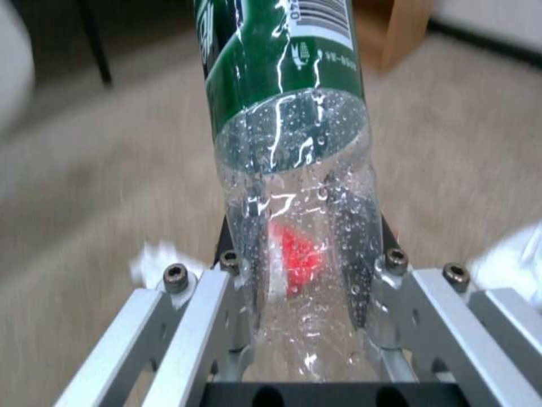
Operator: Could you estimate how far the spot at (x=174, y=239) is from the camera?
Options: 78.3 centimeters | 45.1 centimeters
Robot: 45.1 centimeters
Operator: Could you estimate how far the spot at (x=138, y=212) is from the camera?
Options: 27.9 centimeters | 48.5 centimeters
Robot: 48.5 centimeters
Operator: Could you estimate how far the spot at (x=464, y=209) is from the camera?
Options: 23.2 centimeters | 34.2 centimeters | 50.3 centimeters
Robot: 50.3 centimeters
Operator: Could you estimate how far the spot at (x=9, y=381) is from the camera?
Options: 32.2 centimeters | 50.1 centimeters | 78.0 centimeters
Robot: 32.2 centimeters
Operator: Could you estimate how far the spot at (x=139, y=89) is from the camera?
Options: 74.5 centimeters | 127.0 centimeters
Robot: 74.5 centimeters
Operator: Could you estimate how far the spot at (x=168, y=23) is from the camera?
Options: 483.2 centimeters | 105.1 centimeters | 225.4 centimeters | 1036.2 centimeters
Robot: 105.1 centimeters
